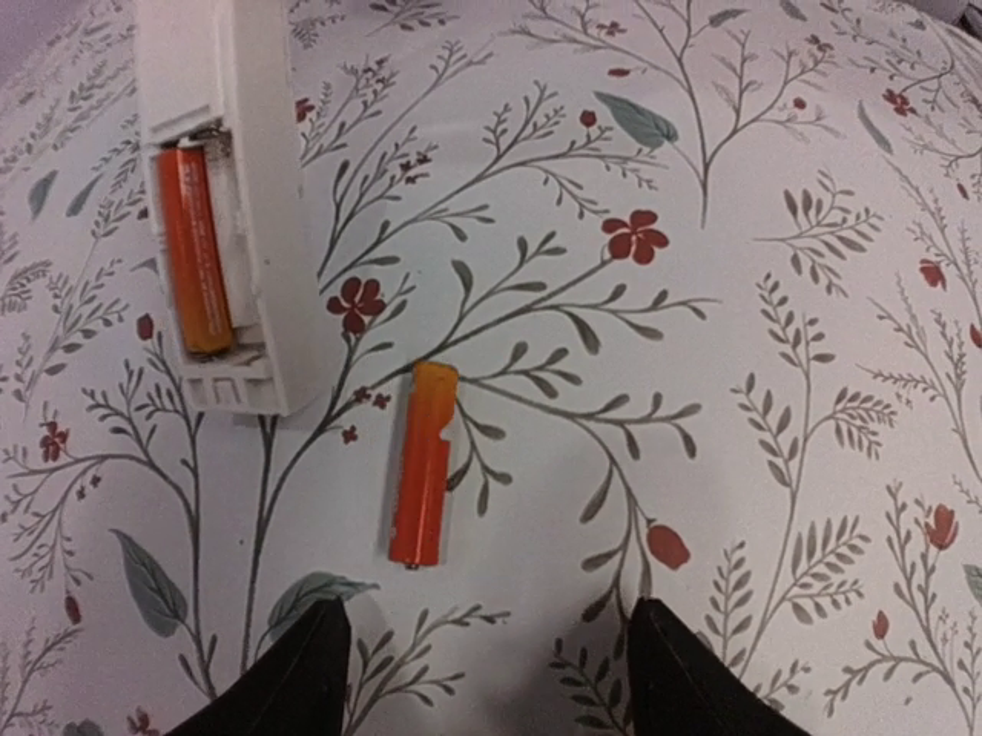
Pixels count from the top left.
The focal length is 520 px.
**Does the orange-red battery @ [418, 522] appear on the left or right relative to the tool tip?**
left

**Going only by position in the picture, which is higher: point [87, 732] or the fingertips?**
the fingertips

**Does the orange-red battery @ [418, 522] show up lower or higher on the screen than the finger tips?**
higher

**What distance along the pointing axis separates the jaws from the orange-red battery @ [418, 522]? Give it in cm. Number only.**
1.7

